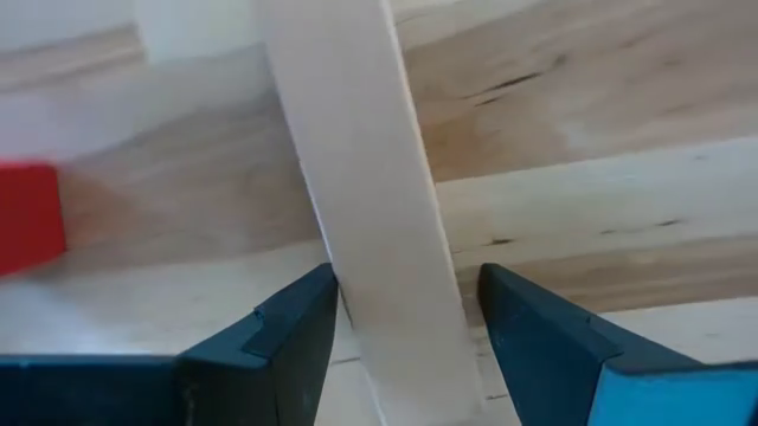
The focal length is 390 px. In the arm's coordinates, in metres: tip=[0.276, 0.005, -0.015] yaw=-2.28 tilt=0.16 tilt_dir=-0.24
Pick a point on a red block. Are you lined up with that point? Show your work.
Red block: pixel (25, 219)
Spot straight below the gripper: (417, 283)
Error right in the picture ≈ -0.110 m
Error up in the picture ≈ 0.019 m
Picture right, in the arm's axes = (cos(yaw), sin(yaw)) = (cos(-2.28), sin(-2.28)) = (-0.651, -0.759)
Picture up, in the arm's axes = (-sin(yaw), cos(yaw)) = (0.759, -0.651)
Move = error right × picture right + error up × picture up = -0.110 × (-0.651, -0.759) + 0.019 × (0.759, -0.651) = (0.086, 0.071) m
Goal = tip + move = (0.276, 0.005) + (0.086, 0.071) = (0.362, 0.076) m
Length of the move = √(0.086² + 0.071²) = 0.112 m
Lined up (within 0.02 m)? 0.112 ≥ 0.02, so no
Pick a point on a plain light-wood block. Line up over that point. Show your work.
Plain light-wood block: pixel (379, 202)
Spot straight below the gripper: (417, 283)
Error right in the picture ≈ -0.009 m
Error up in the picture ≈ 0.025 m
Picture right, in the arm's axes = (cos(yaw), sin(yaw)) = (cos(-2.28), sin(-2.28)) = (-0.651, -0.759)
Picture up, in the arm's axes = (-sin(yaw), cos(yaw)) = (0.759, -0.651)
Move = error right × picture right + error up × picture up = -0.009 × (-0.651, -0.759) + 0.025 × (0.759, -0.651) = (0.025, -0.009) m
Goal = tip + move = (0.276, 0.005) + (0.025, -0.009) = (0.301, -0.004) m
Length of the move = √(0.025² + (-0.009)²) = 0.027 m
Lined up already (within 0.02 m)? 0.027 ≥ 0.02, so no
